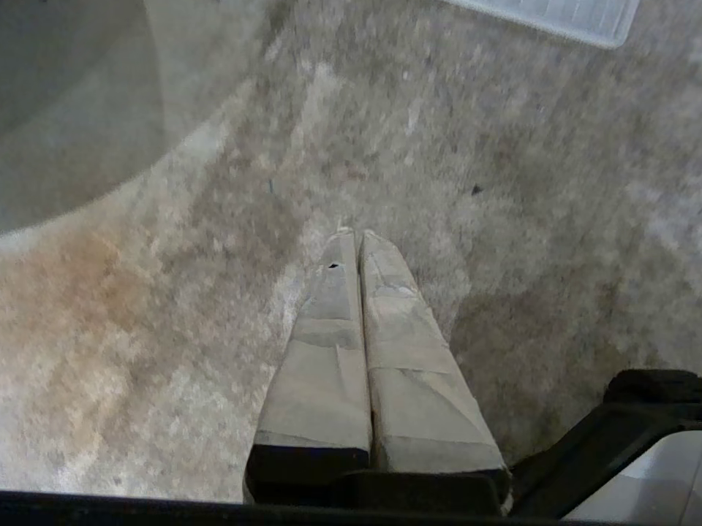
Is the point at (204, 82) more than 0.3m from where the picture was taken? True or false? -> true
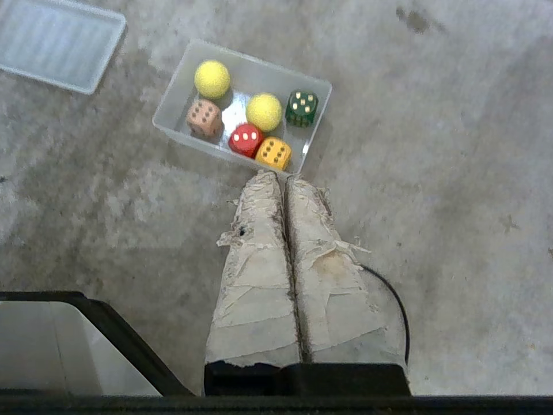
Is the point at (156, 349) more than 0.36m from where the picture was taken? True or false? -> true
